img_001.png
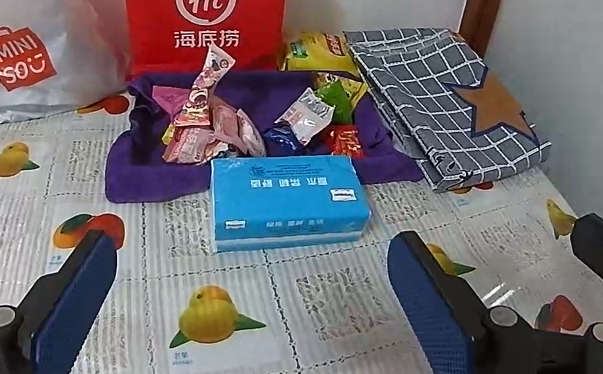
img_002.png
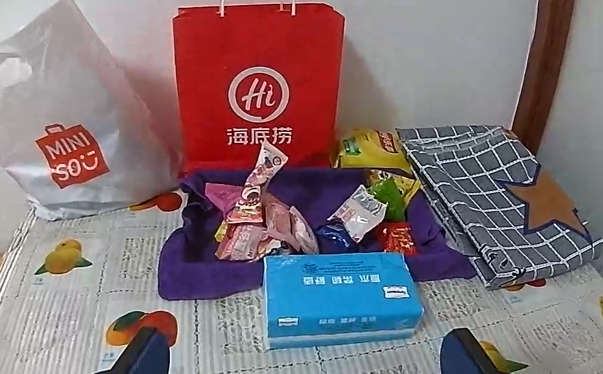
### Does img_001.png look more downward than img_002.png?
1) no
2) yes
2)

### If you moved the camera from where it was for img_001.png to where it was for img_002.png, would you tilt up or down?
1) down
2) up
2)

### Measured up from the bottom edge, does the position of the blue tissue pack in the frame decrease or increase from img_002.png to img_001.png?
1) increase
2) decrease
1)

